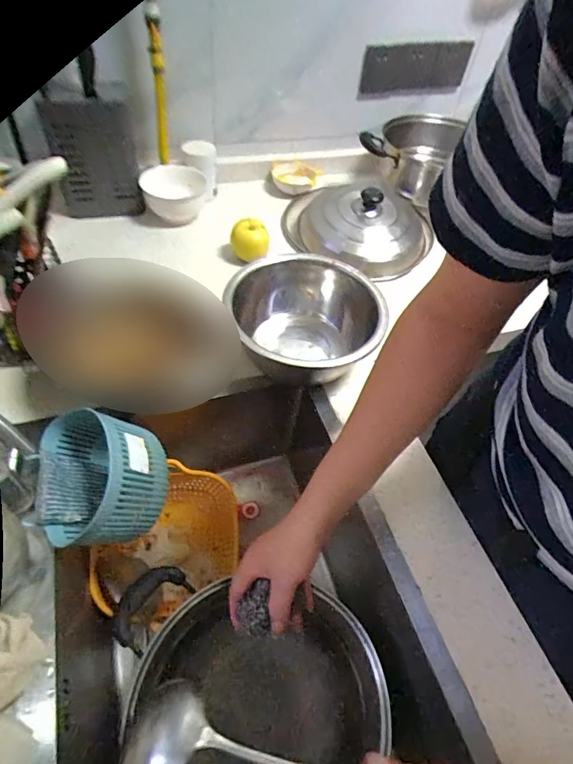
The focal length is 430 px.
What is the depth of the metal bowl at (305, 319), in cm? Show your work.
Endpoints: (222, 300), (386, 301)
Physical span ≈ 25.4 cm
Span in the image = √((386 − 222)² + (301 − 300)²) = 164 px
Distance from the camera = focal length × physical span ÷ span in the image = 430 × 25.4 ÷ 164 = 66.6 cm
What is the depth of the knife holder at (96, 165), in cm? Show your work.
Endpoints: (82, 97), (105, 217)
Physical span ≈ 23.5 cm
Span in the image = √((105 − 82)² + (217 − 97)²) = 122 px
Distance from the camera = focal length × physical span ÷ span in the image = 430 × 23.5 ÷ 122 = 82.8 cm
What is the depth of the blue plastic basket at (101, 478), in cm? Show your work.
Endpoints: (89, 409), (89, 545)
Physical span ≈ 16.7 cm
Span in the image = 545 − 409 = 136 px
Distance from the camera = focal length × physical span ÷ span in the image = 430 × 16.7 ÷ 136 = 52.8 cm
